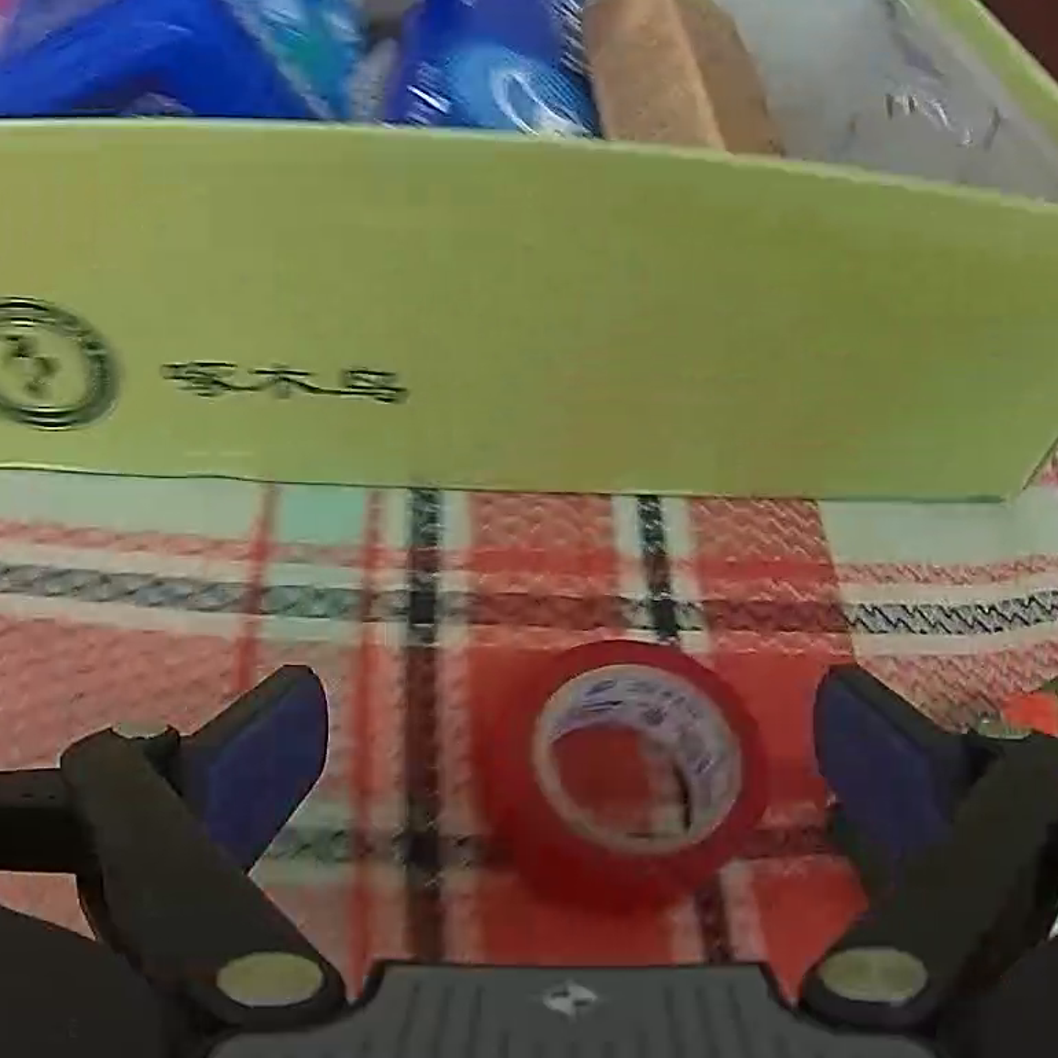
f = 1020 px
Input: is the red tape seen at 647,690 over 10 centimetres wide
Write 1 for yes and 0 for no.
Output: 0
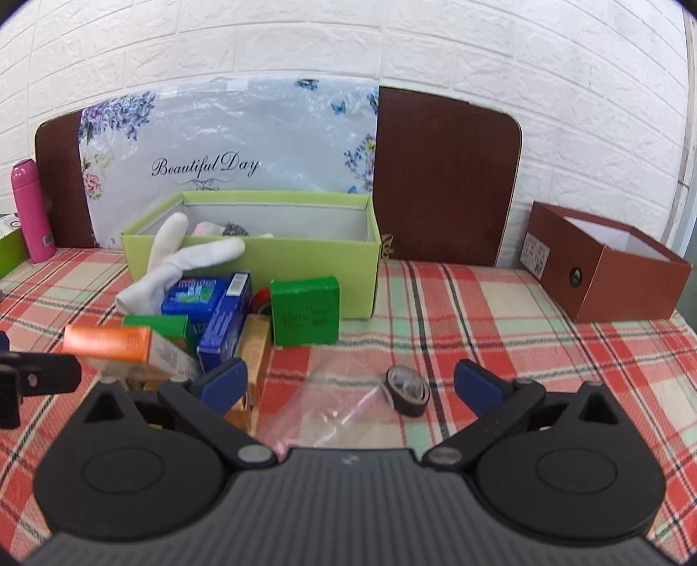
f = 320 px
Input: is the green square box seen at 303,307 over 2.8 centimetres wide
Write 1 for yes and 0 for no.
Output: 1
